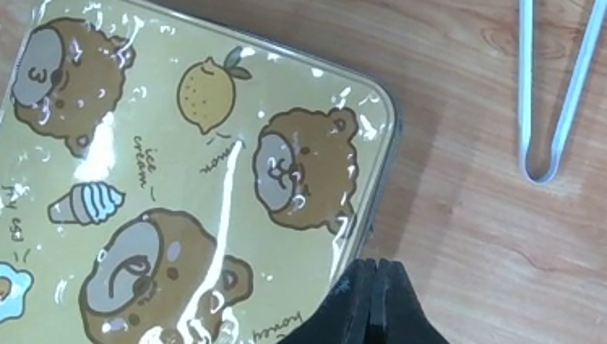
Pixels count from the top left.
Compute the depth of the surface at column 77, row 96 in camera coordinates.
About 35.2 centimeters.
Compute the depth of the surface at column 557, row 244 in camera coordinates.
About 36.5 centimeters.
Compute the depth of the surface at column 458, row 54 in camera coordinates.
About 37.5 centimeters.
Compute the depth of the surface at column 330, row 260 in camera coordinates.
About 32.7 centimeters.
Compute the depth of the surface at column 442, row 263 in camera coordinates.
About 37.7 centimeters.
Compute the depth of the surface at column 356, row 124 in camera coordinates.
About 32.6 centimeters.
